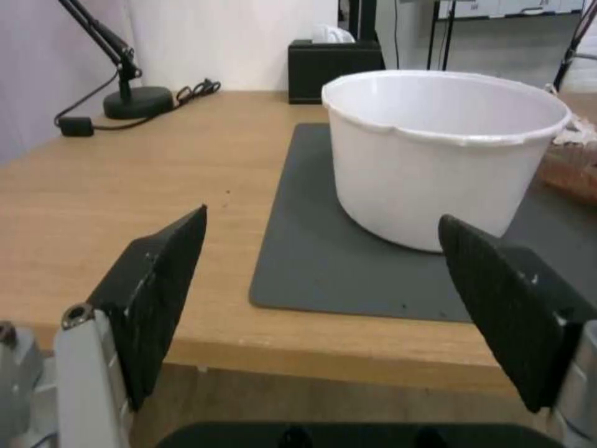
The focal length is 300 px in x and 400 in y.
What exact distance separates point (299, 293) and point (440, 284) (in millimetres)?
122

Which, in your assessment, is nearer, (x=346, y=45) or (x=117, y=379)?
(x=117, y=379)

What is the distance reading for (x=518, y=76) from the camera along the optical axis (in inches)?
108.05

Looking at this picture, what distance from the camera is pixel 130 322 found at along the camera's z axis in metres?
0.08

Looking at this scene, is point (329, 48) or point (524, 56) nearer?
point (329, 48)

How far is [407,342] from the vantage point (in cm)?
22.2

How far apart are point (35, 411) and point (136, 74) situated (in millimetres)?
726

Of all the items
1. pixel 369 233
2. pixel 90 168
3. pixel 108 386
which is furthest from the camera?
pixel 90 168

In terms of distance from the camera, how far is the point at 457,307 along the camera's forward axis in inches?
9.47

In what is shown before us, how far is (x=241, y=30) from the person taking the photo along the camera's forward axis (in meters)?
0.77

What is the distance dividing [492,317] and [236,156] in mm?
430

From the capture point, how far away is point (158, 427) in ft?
3.41

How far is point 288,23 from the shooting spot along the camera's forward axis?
75.0 cm

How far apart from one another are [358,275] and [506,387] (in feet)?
0.40

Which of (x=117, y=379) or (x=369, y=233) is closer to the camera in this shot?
(x=117, y=379)

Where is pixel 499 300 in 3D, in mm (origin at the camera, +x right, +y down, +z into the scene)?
(61, 18, 90)

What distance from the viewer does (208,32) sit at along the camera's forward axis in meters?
0.78

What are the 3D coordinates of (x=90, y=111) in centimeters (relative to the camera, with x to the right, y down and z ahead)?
(-58.0, -23.4, 83.4)

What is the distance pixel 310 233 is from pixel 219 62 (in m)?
0.62

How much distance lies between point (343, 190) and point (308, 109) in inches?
15.16

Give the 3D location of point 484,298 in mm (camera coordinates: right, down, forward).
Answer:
(60, 18, 97)

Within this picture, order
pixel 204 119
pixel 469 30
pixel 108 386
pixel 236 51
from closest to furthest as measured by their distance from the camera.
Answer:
pixel 108 386 → pixel 204 119 → pixel 236 51 → pixel 469 30

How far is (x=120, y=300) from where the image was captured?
0.08 metres
